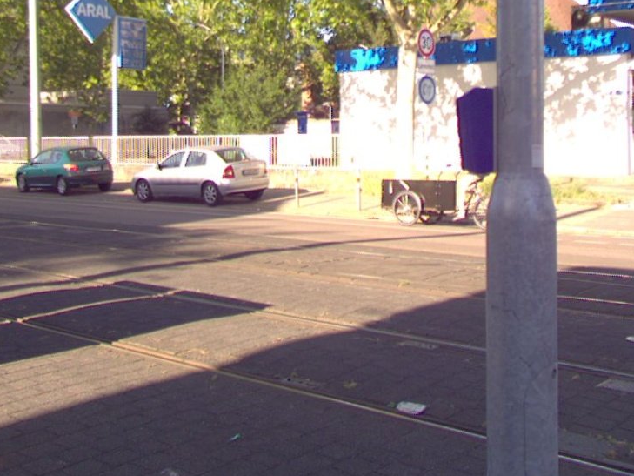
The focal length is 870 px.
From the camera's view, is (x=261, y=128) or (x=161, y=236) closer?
(x=161, y=236)

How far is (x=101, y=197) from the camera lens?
84.0ft

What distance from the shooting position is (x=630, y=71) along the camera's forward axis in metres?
22.8

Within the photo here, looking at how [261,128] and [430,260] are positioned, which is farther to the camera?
[261,128]

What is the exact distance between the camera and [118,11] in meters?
35.3

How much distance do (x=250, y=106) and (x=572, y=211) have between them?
16.6 m

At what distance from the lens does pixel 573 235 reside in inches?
594

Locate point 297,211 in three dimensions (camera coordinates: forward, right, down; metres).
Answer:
(19.87, -0.44, -0.61)

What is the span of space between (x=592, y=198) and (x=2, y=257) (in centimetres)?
1248

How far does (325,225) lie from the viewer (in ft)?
51.3

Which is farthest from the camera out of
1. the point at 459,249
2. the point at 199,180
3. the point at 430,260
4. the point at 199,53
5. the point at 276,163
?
the point at 199,53

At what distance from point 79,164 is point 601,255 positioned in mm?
18153

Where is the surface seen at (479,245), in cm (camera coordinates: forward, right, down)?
(1190, 219, 8)

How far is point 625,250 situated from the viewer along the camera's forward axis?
11821 millimetres

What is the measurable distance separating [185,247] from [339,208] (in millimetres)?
8980

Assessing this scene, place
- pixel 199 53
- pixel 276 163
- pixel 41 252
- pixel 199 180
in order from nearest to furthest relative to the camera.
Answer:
pixel 41 252 → pixel 199 180 → pixel 276 163 → pixel 199 53

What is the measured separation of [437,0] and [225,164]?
664 cm

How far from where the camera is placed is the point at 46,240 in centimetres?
1216

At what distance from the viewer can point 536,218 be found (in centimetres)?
1685

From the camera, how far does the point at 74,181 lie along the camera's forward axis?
25192mm

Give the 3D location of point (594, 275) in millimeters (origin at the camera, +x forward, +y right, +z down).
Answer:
(8906, 2770, 341)

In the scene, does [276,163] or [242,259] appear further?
[276,163]

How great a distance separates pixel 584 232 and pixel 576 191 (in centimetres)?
409
